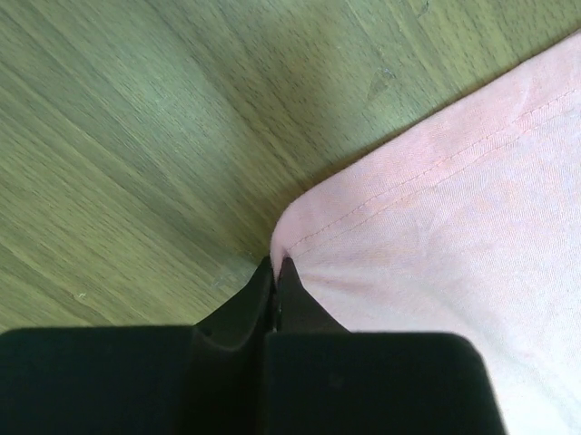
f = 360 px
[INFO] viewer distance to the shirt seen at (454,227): 145 mm
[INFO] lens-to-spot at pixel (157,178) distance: 134 mm
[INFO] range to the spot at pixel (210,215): 141 mm
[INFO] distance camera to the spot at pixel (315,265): 152 mm
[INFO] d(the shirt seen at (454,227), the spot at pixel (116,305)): 152 mm
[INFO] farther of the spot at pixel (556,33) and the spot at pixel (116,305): the spot at pixel (116,305)
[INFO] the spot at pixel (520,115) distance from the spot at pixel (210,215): 121 mm
